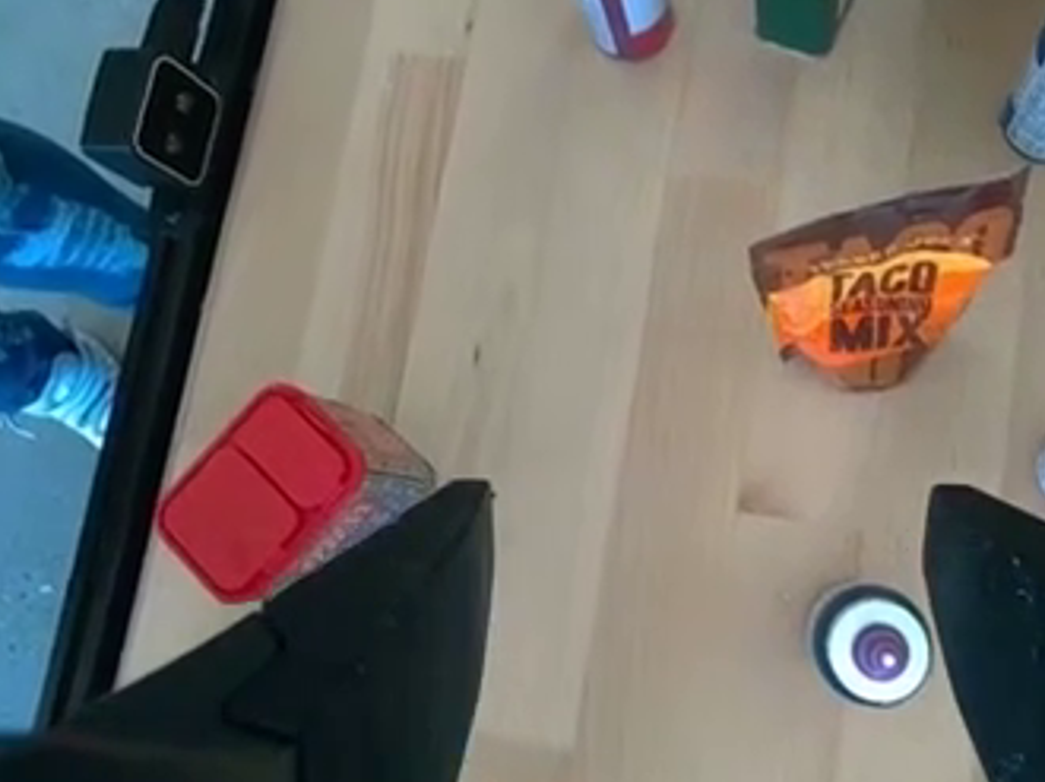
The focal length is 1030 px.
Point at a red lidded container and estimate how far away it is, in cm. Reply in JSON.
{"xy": [264, 495], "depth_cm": 33.1}
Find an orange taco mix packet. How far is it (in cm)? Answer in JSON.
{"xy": [881, 280], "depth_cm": 31.9}
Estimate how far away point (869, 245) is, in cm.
29.6
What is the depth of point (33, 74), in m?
1.479
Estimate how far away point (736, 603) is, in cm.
38.1
